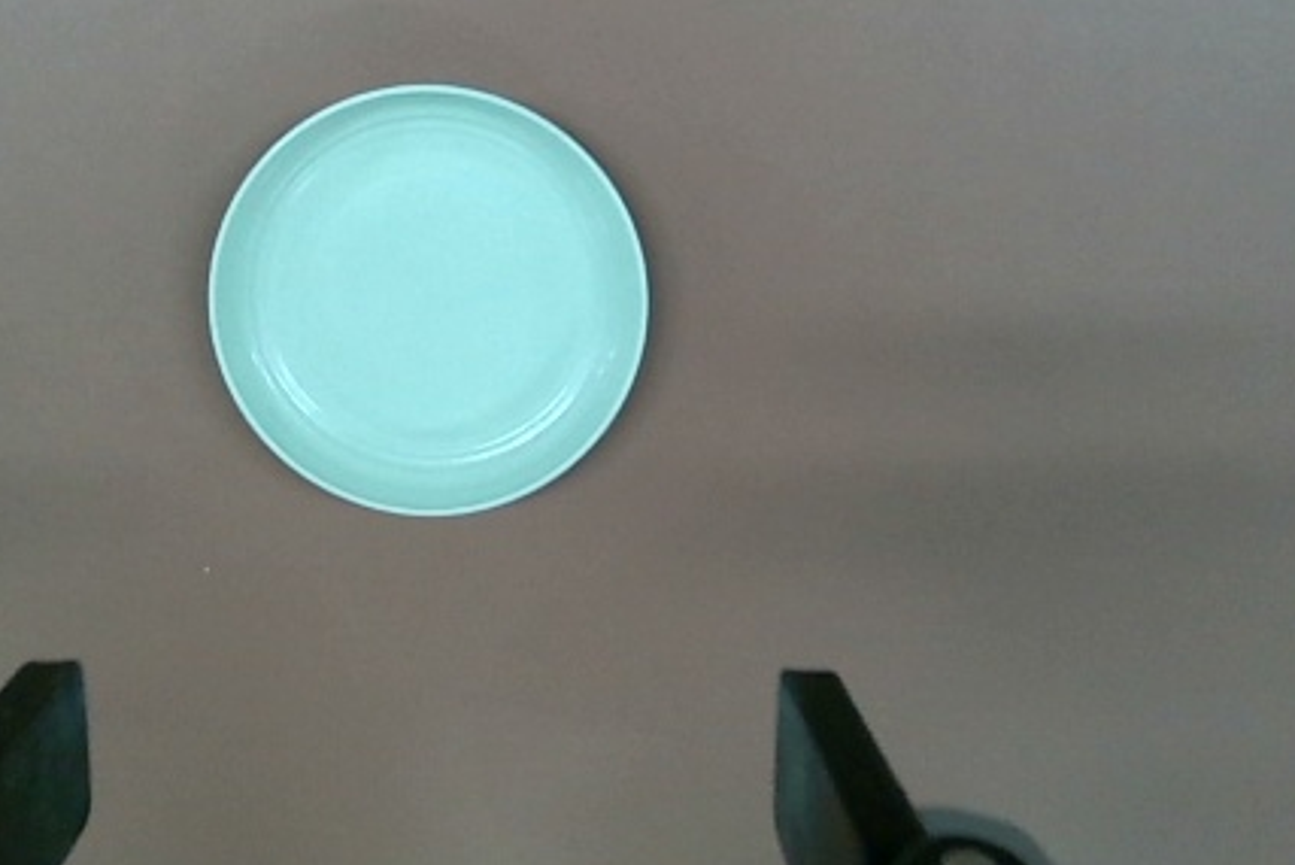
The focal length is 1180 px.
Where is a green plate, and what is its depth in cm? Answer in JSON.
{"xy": [429, 295], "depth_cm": 55.1}
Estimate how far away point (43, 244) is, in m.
0.556
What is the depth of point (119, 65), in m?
0.541
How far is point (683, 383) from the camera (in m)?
0.562
